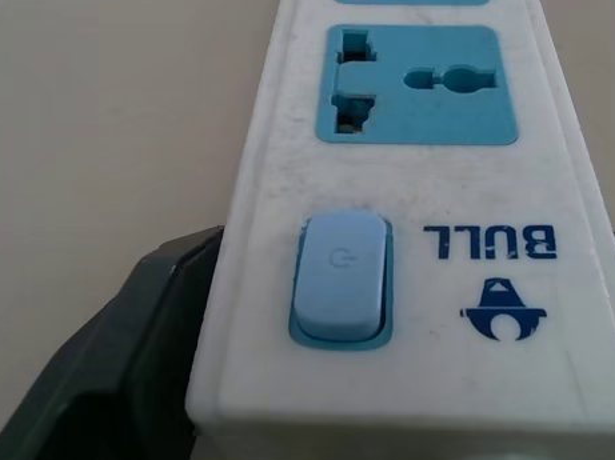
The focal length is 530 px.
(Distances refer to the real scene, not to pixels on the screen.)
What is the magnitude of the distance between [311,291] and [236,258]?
13 millimetres

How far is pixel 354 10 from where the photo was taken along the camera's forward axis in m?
0.103

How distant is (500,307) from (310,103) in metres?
0.046

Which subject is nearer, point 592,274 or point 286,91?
point 592,274

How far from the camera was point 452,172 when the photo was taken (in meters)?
0.077

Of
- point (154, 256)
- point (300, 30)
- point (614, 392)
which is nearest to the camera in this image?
point (614, 392)

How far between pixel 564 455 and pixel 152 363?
0.167ft

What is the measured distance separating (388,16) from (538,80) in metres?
0.032

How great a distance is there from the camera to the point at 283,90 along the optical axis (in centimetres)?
9.2

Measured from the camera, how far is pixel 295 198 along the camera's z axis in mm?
76

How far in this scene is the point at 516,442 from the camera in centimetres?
5.9

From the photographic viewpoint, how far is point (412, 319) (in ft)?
0.213

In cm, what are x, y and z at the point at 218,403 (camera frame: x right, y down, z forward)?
(-1.0, 2.0, 6.2)

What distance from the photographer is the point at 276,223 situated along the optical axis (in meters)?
0.074

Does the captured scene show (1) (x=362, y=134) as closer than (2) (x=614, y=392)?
No

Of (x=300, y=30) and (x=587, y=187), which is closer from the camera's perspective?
(x=587, y=187)

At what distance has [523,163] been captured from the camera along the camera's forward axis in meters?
0.076

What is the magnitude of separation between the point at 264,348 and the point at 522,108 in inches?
2.21

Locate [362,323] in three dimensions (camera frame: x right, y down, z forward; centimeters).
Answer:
(0.6, 1.1, 6.2)

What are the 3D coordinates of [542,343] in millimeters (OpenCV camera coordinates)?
(28, 14, 61)

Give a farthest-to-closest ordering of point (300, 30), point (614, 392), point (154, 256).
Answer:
point (300, 30) > point (154, 256) > point (614, 392)

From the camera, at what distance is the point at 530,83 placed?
0.283ft

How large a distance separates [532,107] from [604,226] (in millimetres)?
25
